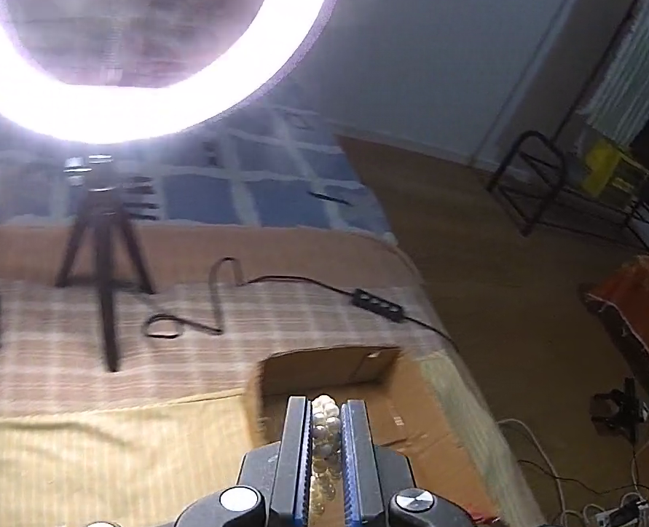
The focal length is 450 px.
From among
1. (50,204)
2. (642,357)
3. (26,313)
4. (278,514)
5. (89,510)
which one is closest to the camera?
(278,514)

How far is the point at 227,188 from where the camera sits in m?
0.71

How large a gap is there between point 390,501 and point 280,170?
2.561 ft

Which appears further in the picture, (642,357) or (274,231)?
(642,357)

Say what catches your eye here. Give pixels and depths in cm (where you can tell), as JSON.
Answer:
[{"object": "white pearl necklace", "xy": [323, 430]}, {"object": "open cardboard box", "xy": [409, 399], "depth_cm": 44.7}, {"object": "tripod", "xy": [104, 257], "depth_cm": 36.1}]

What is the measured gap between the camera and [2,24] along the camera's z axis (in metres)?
0.20

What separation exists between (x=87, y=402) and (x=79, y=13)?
324 millimetres

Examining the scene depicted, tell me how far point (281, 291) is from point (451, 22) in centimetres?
159.0

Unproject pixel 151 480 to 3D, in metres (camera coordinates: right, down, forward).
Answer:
(-0.146, 0.180, 0.326)

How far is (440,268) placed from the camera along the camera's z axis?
135.8 cm

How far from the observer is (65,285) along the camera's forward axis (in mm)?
442

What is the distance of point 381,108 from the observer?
72.66 inches

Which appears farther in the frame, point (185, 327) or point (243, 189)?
point (243, 189)

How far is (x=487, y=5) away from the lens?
1.58 meters

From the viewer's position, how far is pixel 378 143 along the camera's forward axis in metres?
1.94

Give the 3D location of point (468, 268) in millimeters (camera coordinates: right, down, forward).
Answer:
(472, 13, 1424)

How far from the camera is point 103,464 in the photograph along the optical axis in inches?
12.55

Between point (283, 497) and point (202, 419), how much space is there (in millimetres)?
350
